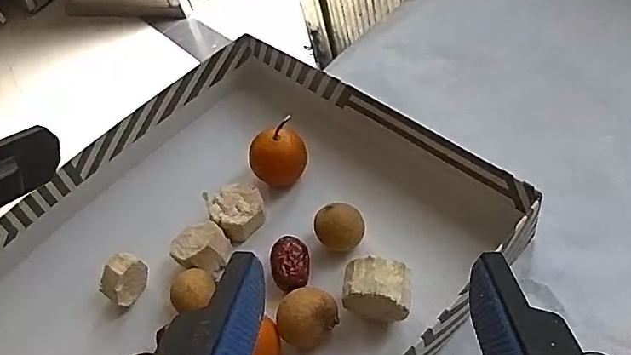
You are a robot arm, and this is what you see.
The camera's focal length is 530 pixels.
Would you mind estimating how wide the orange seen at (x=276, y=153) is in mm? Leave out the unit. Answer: 32
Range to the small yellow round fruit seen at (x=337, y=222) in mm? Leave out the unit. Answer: 248
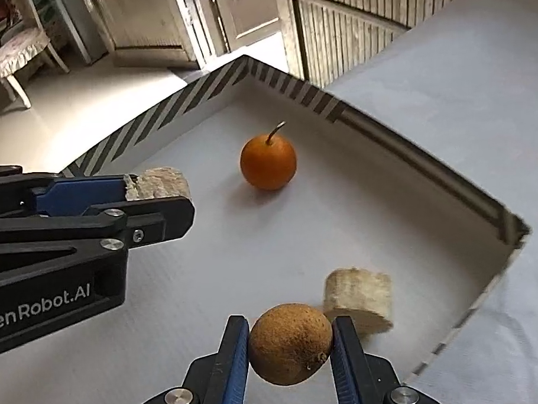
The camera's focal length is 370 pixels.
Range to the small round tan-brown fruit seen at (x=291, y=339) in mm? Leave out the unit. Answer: 105
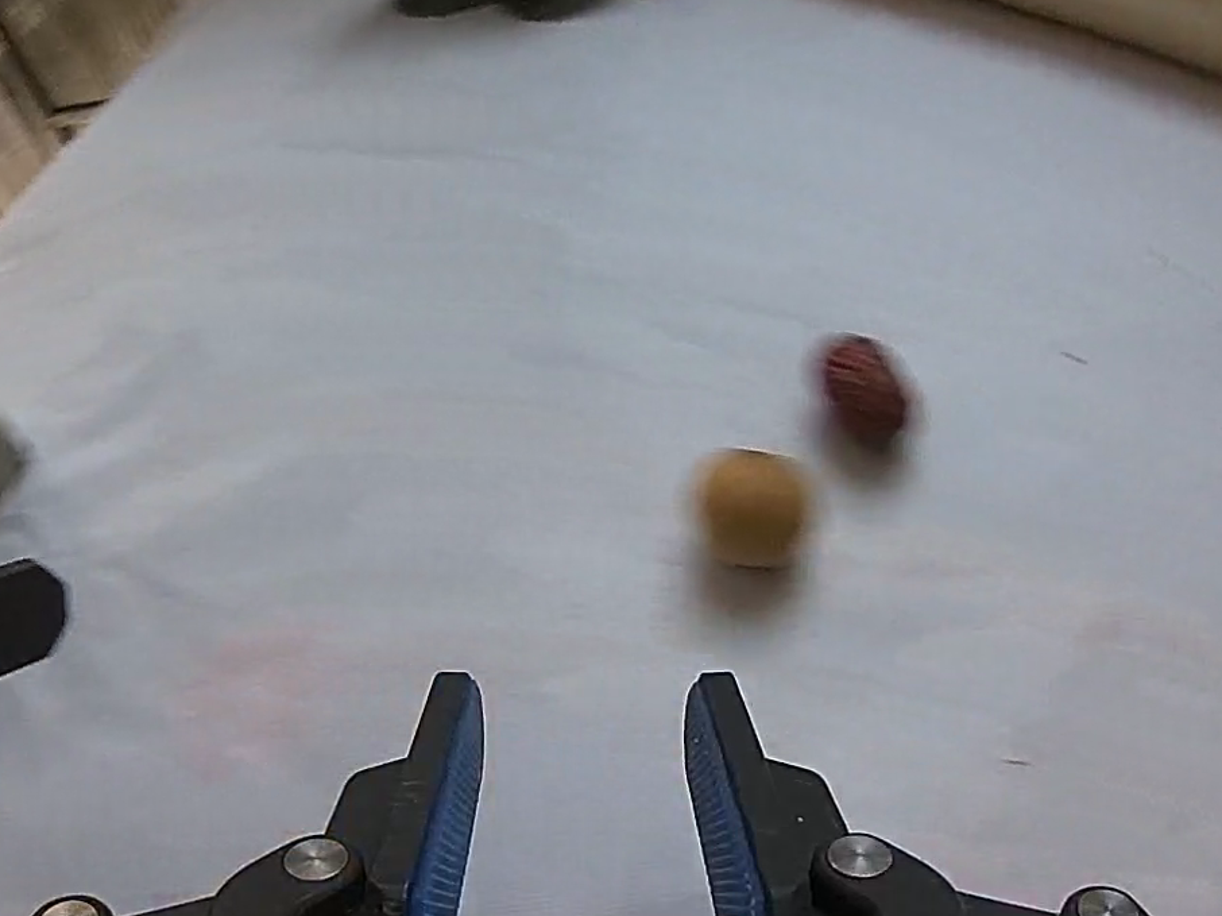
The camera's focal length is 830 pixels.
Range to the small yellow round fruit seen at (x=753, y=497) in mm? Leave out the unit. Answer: 159
